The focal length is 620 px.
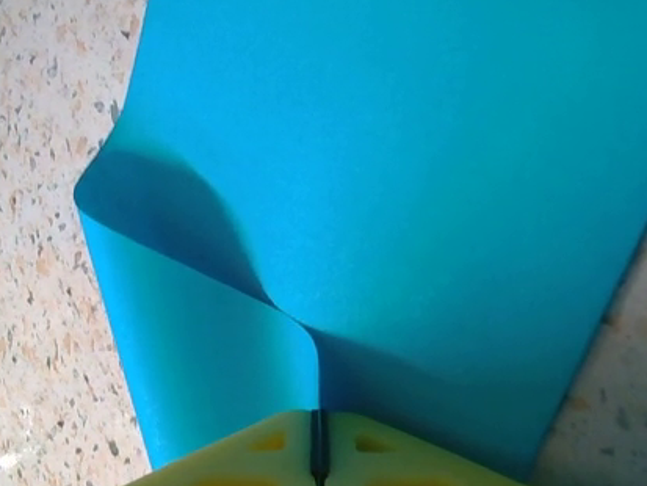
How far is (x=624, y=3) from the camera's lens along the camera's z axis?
64 millimetres

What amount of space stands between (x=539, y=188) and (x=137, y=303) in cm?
8.3

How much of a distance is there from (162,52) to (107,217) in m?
0.036

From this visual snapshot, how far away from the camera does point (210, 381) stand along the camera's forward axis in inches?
4.40

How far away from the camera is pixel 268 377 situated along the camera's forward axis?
10.3cm

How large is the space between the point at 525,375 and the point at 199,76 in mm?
72

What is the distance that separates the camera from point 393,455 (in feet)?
0.248

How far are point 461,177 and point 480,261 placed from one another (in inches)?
0.42

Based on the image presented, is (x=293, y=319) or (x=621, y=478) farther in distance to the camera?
(x=293, y=319)

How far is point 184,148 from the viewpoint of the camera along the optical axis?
0.111 m

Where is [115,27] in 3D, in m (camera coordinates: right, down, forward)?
(-0.043, -0.044, 0.122)

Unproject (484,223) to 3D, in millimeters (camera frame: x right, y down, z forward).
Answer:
(20, -2, 77)

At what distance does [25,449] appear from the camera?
0.167 m

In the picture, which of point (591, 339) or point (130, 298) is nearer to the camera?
point (591, 339)

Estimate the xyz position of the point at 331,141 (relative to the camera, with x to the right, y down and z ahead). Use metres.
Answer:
(0.001, -0.015, 0.090)

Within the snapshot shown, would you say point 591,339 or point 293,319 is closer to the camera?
point 591,339

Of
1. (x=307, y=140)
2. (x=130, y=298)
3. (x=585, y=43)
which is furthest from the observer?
(x=130, y=298)

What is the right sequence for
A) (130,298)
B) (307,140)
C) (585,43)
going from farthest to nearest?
(130,298) → (307,140) → (585,43)

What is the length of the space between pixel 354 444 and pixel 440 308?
0.021 metres

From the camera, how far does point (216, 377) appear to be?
0.111m

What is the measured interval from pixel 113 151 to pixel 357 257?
64mm

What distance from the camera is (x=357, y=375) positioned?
9.1 cm

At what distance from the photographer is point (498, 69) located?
73 mm
